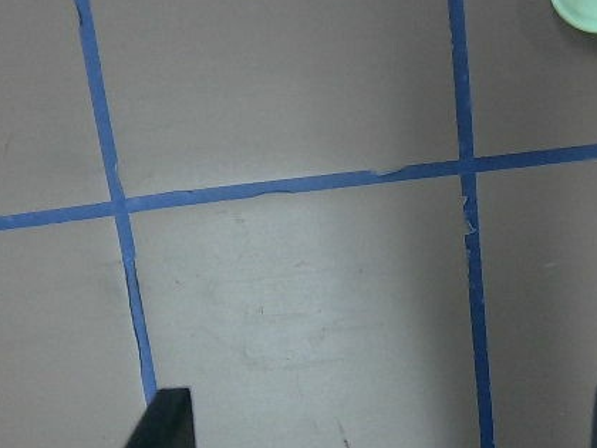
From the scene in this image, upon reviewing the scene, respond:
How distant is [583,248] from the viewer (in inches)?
17.30

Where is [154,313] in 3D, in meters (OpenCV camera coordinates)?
(-0.102, 0.064, 0.479)

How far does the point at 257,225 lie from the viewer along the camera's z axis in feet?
1.508

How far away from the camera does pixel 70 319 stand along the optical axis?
48.7cm

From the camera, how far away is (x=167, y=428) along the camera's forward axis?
126 mm

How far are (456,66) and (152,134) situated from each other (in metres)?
0.207

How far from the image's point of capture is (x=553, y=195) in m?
0.436

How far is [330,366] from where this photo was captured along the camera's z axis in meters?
0.471

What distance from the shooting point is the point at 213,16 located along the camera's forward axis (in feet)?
1.448

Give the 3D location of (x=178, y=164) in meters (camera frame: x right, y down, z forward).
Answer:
(-0.081, -0.040, 0.460)

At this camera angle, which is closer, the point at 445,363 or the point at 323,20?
the point at 323,20

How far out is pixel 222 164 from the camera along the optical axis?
45.6 cm

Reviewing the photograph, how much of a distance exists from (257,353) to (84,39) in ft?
0.796

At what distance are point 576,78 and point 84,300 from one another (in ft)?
1.209

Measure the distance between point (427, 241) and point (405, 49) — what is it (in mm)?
128

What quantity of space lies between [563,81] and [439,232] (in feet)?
0.414

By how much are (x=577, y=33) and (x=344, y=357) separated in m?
0.266

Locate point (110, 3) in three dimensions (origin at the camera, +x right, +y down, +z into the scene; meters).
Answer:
(-0.122, -0.144, 0.447)

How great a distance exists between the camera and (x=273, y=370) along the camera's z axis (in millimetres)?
476

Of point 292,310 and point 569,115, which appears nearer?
point 569,115
